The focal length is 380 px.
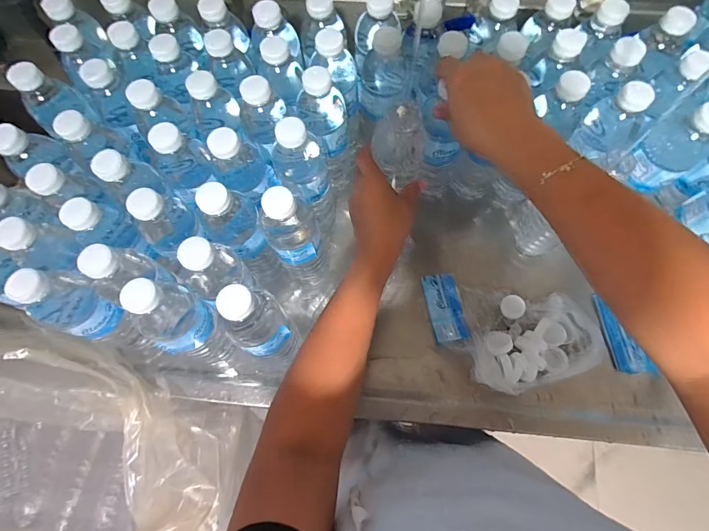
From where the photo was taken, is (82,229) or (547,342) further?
(547,342)

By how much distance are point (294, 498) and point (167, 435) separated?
0.241 meters

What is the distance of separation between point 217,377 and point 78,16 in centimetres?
48.9

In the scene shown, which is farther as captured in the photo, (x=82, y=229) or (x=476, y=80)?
(x=82, y=229)

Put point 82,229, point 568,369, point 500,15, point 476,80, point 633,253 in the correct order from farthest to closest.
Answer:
point 568,369 → point 500,15 → point 82,229 → point 476,80 → point 633,253

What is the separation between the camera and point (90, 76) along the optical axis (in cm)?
41.0

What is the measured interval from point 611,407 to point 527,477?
0.208 m

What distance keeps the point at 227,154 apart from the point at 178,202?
9.9 cm

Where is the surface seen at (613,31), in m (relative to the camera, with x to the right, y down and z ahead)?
(0.299, -0.270, 0.438)

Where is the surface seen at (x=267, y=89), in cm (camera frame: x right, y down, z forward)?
(-9.3, -19.0, 40.8)

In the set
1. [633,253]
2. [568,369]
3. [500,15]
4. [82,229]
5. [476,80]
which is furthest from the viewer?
[568,369]

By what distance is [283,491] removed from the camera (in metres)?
0.294

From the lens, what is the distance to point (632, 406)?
0.460 m

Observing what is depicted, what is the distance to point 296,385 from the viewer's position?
13.83 inches

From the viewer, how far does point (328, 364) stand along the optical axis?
0.359 meters

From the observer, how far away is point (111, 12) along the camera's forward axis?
0.465 meters

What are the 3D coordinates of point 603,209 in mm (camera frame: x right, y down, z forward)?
(180, -40, 274)

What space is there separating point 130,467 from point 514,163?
52.8 cm

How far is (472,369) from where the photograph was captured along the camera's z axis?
0.494m

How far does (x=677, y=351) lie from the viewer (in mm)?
256

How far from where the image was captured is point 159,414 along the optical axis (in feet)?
1.516

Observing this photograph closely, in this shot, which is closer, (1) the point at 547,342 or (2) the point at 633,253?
(2) the point at 633,253

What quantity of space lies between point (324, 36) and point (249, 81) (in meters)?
0.102
